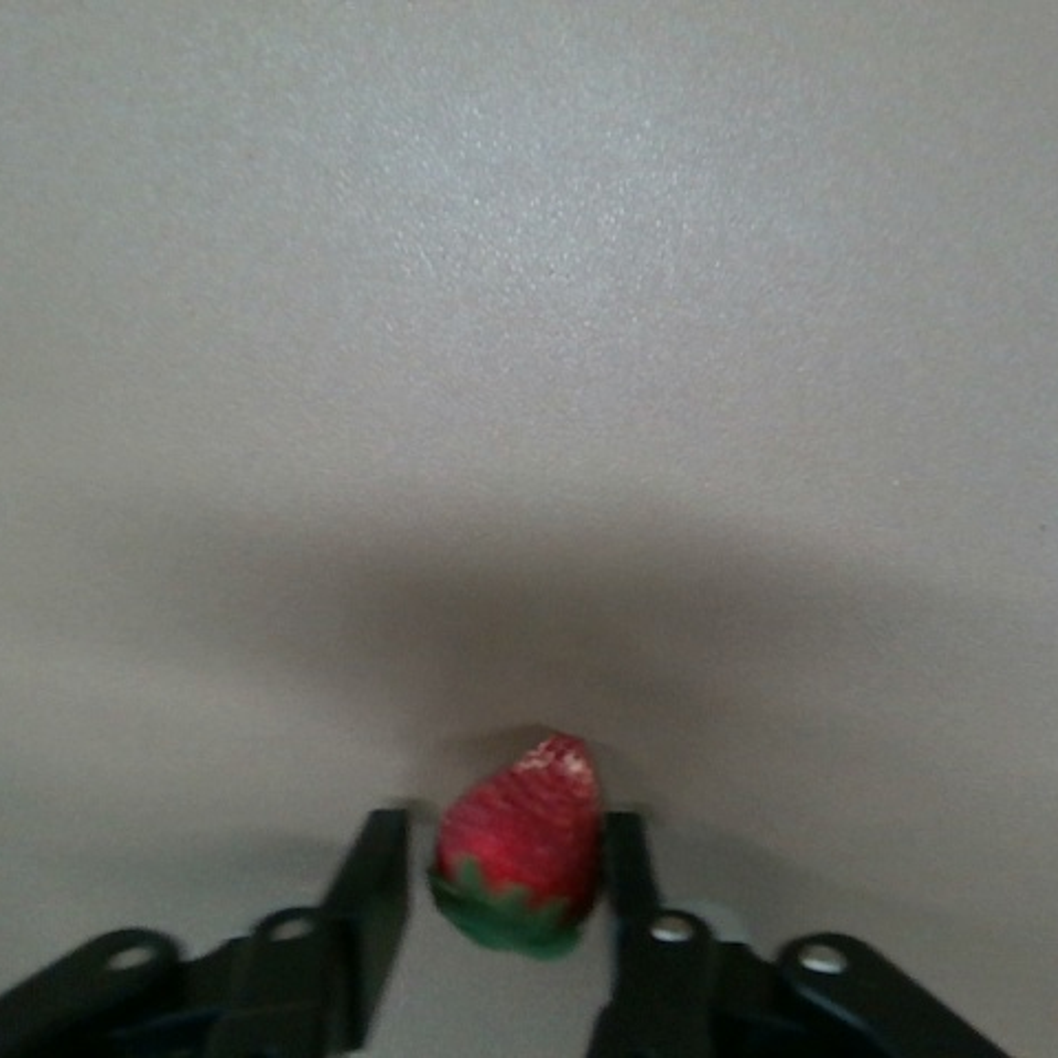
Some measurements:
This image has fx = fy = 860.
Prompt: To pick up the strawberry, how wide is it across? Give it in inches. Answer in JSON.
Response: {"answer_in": 1.1}

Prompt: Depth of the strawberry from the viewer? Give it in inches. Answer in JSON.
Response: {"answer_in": 5.3}

